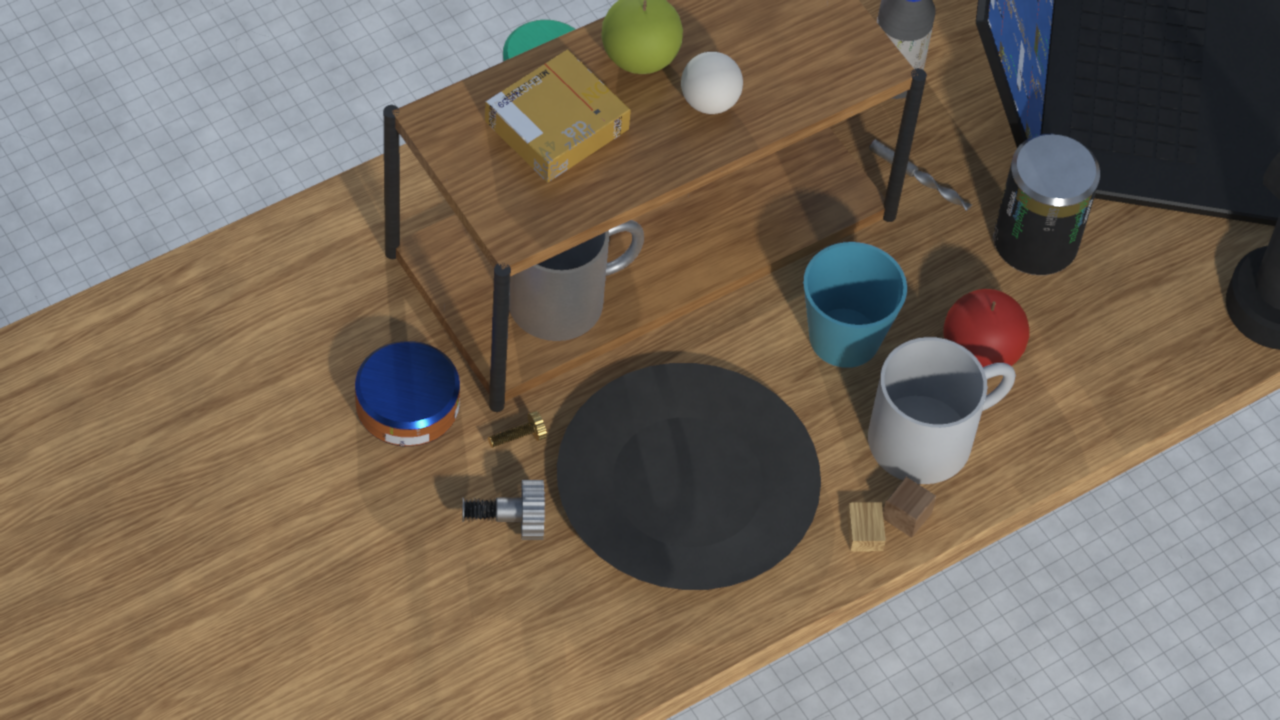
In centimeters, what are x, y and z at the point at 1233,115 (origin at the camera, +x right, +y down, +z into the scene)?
(52.2, -21.5, 287.5)

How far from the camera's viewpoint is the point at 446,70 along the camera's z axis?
3.787m

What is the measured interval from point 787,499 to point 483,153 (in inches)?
14.62

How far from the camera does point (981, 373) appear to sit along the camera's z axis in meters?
2.622

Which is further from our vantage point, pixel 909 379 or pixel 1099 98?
pixel 1099 98

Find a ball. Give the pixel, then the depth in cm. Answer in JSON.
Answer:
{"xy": [711, 82], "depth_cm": 257.1}

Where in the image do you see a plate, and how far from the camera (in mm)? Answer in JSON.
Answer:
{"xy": [688, 476], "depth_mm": 2651}

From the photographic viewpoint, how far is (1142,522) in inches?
138.25

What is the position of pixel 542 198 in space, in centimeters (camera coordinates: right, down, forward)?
(-7.6, -12.6, 255.5)

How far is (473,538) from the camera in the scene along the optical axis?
2.613 metres

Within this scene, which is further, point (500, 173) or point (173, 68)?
point (173, 68)

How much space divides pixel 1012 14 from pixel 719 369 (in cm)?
39.3

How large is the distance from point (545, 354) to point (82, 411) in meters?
0.379

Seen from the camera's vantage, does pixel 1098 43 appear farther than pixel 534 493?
Yes

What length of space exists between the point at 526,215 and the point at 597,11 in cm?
133.7

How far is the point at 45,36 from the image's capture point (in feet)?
12.401

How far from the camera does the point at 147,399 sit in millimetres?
2665

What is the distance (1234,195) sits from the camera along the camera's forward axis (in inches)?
111.33

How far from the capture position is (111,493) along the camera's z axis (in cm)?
261.5
